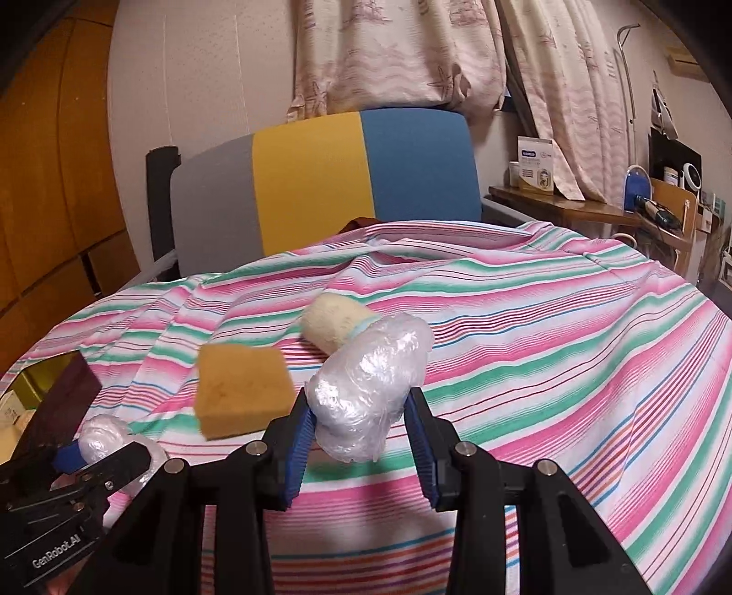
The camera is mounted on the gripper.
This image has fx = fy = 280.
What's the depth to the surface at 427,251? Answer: Approximately 40.0 centimetres.
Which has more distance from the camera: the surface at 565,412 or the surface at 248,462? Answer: The surface at 565,412.
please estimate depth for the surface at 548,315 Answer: Approximately 24.0 centimetres.
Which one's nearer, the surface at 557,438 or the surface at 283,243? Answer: The surface at 557,438.
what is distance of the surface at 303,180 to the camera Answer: Approximately 78.8 centimetres.
